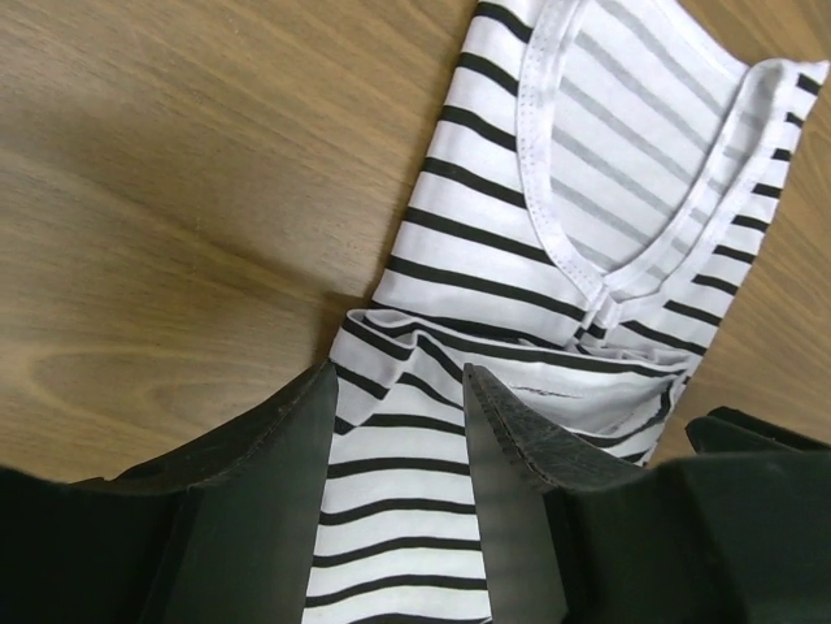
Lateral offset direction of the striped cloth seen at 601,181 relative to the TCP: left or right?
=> right
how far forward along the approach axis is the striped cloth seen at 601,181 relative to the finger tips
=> ~10.8 centimetres
